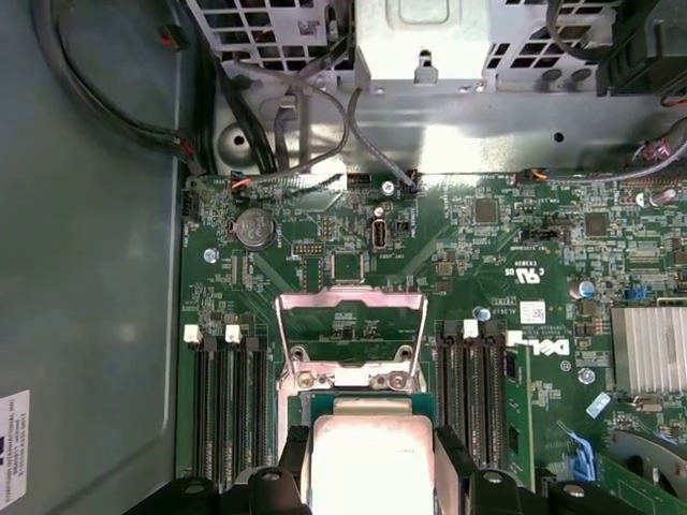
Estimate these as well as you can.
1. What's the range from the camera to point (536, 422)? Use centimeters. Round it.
21 cm.
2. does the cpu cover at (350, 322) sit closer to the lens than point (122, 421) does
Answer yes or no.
No.
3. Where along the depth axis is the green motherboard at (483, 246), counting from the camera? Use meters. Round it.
0.22 m.
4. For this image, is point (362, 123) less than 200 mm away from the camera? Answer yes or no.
No.
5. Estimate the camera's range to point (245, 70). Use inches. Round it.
9 in.
